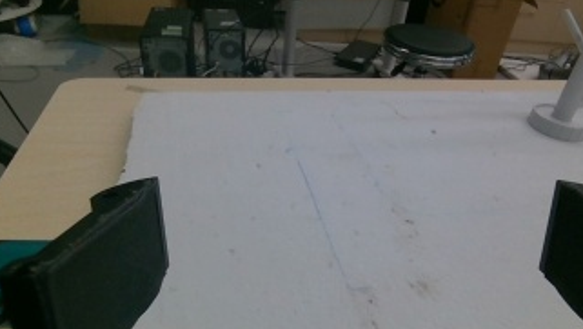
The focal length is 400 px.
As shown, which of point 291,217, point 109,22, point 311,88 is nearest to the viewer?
point 291,217

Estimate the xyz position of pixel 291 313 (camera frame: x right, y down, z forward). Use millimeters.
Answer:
(0, 78, 204)

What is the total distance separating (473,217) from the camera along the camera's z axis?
277 mm

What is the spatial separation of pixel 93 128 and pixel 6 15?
92.76 inches

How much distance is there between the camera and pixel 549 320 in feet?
0.681

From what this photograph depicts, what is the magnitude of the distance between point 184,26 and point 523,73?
6.572 ft

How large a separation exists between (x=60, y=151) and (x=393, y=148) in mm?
283

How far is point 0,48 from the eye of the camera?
2133mm

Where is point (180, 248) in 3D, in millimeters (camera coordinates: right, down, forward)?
(-65, 49, 236)

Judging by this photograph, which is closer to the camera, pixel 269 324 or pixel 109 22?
pixel 269 324

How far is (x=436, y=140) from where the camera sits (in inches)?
14.37

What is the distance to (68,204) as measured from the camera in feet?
0.937

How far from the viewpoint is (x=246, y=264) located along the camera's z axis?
0.750 ft

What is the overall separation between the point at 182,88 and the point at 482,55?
222.0 centimetres

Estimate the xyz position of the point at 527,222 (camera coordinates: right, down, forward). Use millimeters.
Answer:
(172, 42, 276)

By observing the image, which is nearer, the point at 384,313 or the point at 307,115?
the point at 384,313

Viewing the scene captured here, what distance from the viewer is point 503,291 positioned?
0.731 ft

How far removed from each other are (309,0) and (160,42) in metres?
0.740

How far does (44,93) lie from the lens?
5.954 ft

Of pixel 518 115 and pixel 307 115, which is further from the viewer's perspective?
pixel 518 115

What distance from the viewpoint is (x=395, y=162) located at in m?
0.329

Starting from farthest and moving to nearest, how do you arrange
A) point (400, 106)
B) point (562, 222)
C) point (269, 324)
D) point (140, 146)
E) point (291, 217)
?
point (400, 106) > point (140, 146) > point (291, 217) > point (269, 324) > point (562, 222)

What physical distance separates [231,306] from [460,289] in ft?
0.427
